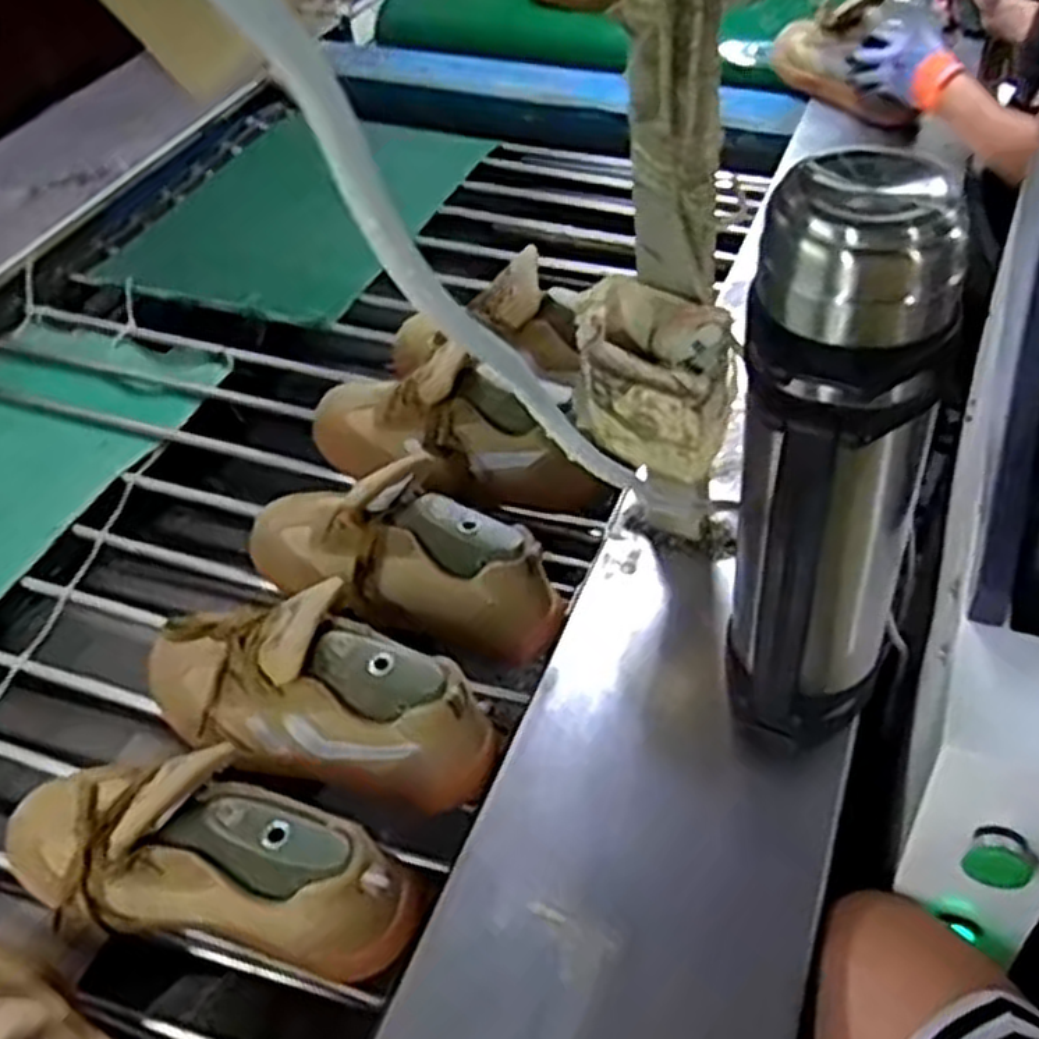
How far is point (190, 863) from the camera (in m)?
0.604
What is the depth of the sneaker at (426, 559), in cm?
83.6
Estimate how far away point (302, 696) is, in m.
0.685
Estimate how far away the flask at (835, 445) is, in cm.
61.4
